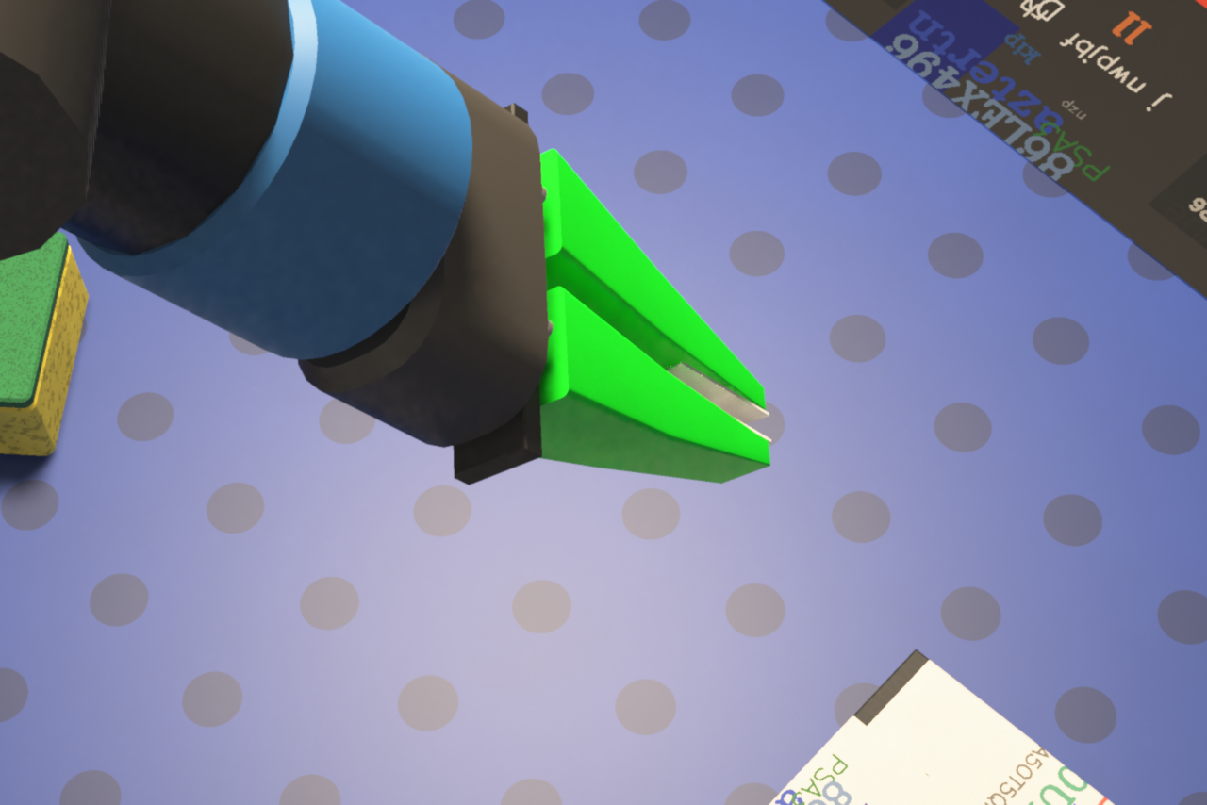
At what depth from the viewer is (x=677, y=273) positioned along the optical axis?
0.951m

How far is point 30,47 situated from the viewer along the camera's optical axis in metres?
0.411

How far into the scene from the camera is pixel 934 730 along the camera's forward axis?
815mm

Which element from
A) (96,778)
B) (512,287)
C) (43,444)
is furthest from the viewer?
(43,444)

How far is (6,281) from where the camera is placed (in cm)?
91.0

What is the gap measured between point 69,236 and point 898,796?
1.266 feet

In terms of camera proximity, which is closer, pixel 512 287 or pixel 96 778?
pixel 512 287

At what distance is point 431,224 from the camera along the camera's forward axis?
19.96 inches

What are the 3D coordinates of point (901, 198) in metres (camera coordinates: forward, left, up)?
(0.965, -0.112, 0.077)

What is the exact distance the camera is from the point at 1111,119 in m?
1.827

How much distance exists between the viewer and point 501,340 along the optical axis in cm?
53.1

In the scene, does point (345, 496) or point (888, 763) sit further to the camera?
point (345, 496)

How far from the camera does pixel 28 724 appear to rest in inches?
34.13

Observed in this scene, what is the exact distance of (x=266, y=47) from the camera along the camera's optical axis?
477mm

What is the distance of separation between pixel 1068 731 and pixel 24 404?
14.70 inches

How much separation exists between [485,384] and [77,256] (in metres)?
0.468

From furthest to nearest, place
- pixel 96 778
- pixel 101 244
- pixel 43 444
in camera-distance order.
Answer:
pixel 43 444 → pixel 96 778 → pixel 101 244

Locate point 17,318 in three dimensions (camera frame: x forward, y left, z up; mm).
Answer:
(901, 206, 30)

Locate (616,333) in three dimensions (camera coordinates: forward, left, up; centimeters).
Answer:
(57.8, -0.3, 1.6)

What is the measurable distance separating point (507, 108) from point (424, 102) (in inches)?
3.01

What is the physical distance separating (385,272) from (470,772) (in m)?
0.378

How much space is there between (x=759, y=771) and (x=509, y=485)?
0.139m

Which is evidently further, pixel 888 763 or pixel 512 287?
pixel 888 763
